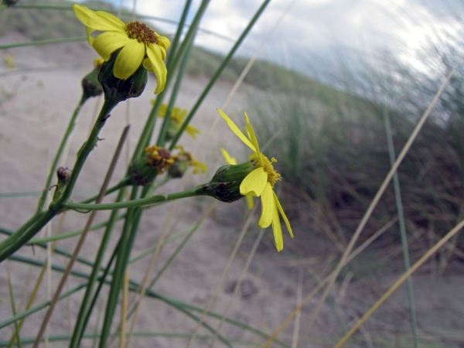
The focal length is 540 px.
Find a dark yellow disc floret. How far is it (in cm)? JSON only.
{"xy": [141, 32], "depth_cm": 8.9}
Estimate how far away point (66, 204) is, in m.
0.092
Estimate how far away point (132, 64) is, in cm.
8.5
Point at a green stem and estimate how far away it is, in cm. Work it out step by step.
Pixel: (136, 201)
Edge pixels: (68, 207), (198, 193)
Span in pixels = √((198 − 68)² + (207 − 193)²) = 131 px
Real span ≈ 2.2 cm
Depth = focal length × real span / span in pixels = 540 × 2.2 / 131 = 9.1 cm
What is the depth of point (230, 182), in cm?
10.4
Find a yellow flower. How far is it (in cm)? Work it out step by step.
Pixel: (261, 183)
Edge pixels: (219, 109), (282, 248)
Span in pixels = √((282 − 219)² + (248 − 109)²) = 153 px
Real span ≈ 2.8 cm
Depth = focal length × real span / span in pixels = 540 × 2.8 / 153 = 9.9 cm
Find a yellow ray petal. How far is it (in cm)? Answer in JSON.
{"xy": [253, 140], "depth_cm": 9.7}
